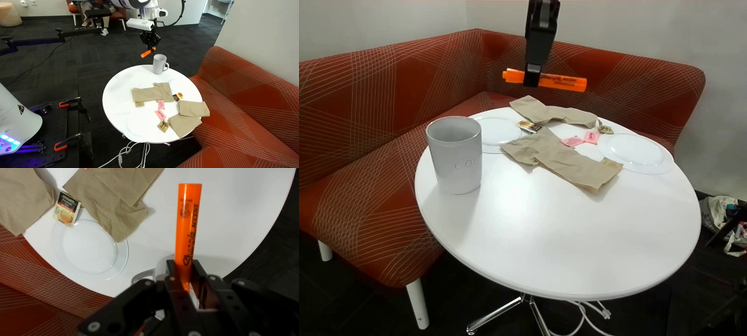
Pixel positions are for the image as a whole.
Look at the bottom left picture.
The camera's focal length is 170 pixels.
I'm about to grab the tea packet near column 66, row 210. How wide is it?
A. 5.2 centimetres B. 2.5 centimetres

A.

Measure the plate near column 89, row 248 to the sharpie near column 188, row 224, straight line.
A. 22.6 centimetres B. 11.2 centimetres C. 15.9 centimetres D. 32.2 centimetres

D.

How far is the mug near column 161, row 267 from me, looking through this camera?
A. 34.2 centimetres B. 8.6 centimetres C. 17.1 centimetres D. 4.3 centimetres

A.

